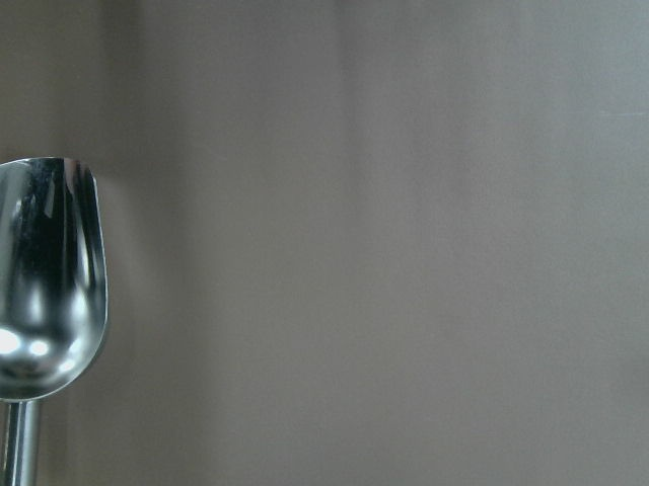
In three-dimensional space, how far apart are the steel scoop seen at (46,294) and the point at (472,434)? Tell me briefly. Straight line: 294 millimetres.
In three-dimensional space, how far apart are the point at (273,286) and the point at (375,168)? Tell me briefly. Straight line: 104 millimetres.
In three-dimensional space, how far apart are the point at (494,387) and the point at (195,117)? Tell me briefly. Straight line: 271 millimetres.
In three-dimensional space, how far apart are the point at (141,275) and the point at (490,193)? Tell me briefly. Straight line: 239 millimetres.
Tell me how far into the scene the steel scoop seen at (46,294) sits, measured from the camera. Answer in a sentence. The camera is 285 millimetres from the steel scoop seen at (46,294).
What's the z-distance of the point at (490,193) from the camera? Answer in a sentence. It's 313 millimetres away.
